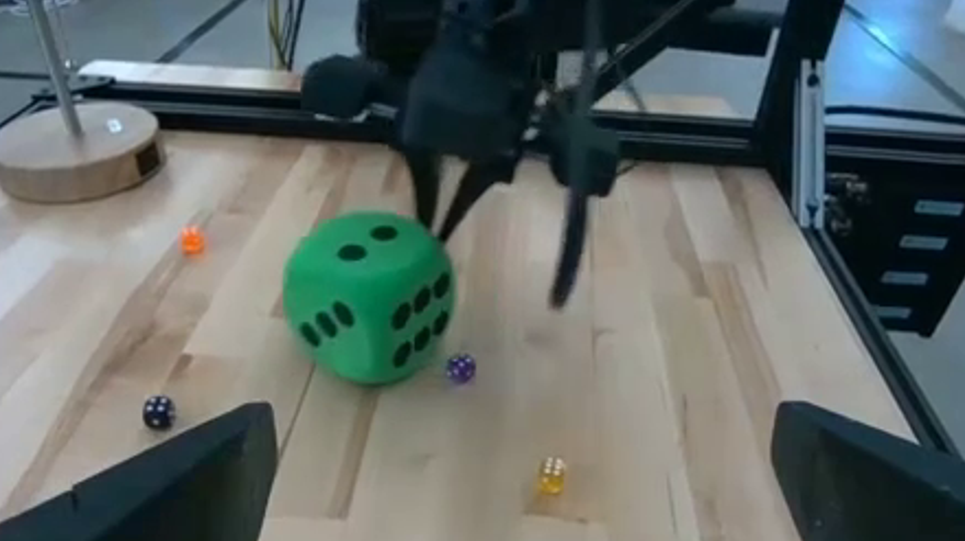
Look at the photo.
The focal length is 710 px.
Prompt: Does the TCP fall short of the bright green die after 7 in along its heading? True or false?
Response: true

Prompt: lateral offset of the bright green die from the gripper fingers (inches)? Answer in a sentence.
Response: The sideways correction needed to align the end effector with the bright green die is 2.5 in to the left.

